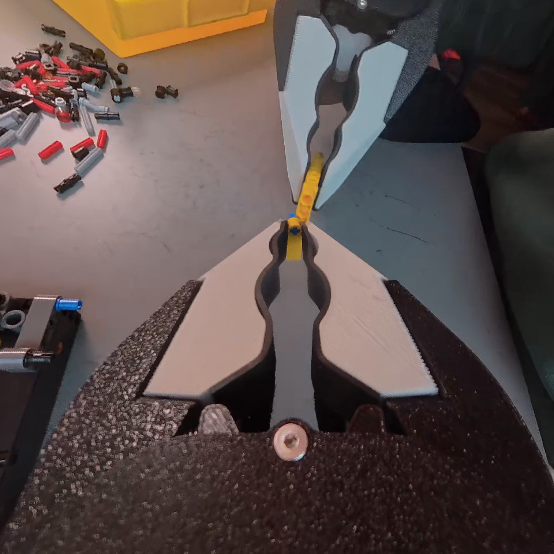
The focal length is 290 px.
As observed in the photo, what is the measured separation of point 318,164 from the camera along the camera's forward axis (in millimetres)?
178

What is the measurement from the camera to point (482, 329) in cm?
21.8

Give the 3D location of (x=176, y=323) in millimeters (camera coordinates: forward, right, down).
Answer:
(84, -27, 12)

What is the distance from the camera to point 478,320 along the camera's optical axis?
0.221 m

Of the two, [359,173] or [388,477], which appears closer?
[388,477]

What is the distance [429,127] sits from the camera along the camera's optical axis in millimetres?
294

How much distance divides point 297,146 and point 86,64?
0.198 meters

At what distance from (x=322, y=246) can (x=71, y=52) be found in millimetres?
287

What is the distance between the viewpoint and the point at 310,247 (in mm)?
121

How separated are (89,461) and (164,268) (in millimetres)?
138

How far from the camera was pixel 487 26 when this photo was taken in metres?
0.216

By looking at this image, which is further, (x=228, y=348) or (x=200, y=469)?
(x=228, y=348)

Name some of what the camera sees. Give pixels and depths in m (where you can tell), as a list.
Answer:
- blue pin [295, 231]
- beam [309, 183]: 0.165 m

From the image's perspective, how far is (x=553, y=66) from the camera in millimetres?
247

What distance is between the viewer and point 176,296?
0.306 ft

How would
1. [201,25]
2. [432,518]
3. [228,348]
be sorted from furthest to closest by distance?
1. [201,25]
2. [228,348]
3. [432,518]

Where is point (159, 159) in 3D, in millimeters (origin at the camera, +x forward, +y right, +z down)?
(218, -85, -88)

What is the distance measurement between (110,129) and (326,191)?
0.168m
